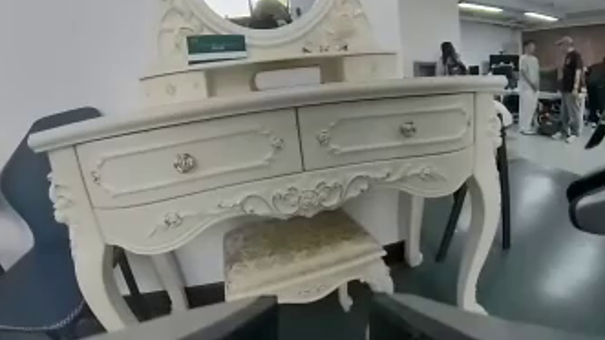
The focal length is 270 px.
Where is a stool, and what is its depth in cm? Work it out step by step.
Position in the image: (297, 258)
Endpoints: (226, 265), (383, 258)
Span in pixels = sqrt((383 - 226)**2 + (265 - 258)**2) = 157 px
Real span ~ 33.3 cm
Distance = focal length * real span / span in pixels = 270 * 33.3 / 157 = 57.3 cm
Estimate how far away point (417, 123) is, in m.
0.503
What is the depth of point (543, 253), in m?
0.957
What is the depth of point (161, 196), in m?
0.415
